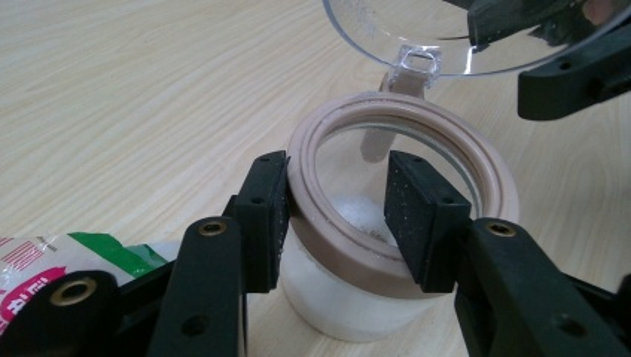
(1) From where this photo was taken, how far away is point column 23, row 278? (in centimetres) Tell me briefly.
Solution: The distance between the lens and point column 23, row 278 is 12.9cm.
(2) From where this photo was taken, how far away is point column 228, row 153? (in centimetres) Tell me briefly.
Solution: The distance between the lens and point column 228, row 153 is 22.5cm.
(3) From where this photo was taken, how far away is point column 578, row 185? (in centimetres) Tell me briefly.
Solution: The distance between the lens and point column 578, row 185 is 24.4cm.
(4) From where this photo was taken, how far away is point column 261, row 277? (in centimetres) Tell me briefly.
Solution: The distance between the lens and point column 261, row 277 is 8.1cm.
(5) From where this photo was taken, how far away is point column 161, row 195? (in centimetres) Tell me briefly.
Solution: The distance between the lens and point column 161, row 195 is 19.9cm.
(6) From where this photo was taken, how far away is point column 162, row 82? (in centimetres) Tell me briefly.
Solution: The distance between the lens and point column 162, row 82 is 26.2cm.
